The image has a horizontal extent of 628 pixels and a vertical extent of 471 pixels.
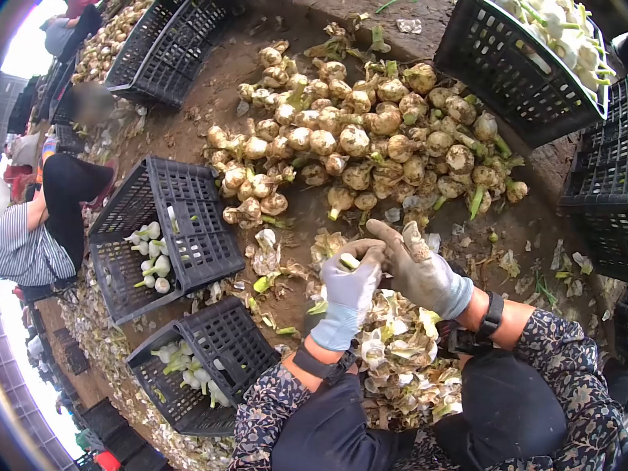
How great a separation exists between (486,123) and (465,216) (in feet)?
0.726

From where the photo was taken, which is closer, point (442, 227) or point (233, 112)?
point (442, 227)

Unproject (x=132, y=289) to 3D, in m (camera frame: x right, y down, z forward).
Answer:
(-0.611, 0.182, 0.627)

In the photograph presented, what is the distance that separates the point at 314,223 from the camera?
0.548 m

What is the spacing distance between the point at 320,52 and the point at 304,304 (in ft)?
2.114

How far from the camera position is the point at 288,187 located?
0.562 meters

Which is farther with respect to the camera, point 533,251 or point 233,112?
point 233,112

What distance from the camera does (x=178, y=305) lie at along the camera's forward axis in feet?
2.289

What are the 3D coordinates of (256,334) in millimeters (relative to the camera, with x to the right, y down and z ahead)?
(-154, 260, 593)

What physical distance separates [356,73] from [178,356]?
0.981m

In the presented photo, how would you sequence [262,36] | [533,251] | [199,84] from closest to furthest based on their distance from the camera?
[533,251], [262,36], [199,84]

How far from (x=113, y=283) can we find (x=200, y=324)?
0.408 metres

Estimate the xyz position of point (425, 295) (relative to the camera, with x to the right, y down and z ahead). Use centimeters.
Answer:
(14.1, 7.8, 28.1)

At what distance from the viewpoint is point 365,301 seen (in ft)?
0.953

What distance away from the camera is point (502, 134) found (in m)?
0.367

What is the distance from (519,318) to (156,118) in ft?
3.622

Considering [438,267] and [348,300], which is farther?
[348,300]

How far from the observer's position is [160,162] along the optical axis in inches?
16.78

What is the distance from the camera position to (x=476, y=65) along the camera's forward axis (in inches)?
11.38

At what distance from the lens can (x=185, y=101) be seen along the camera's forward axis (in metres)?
0.619

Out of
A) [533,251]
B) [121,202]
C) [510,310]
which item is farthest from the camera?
[121,202]

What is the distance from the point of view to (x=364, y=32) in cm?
40.0

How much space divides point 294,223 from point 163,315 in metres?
0.626
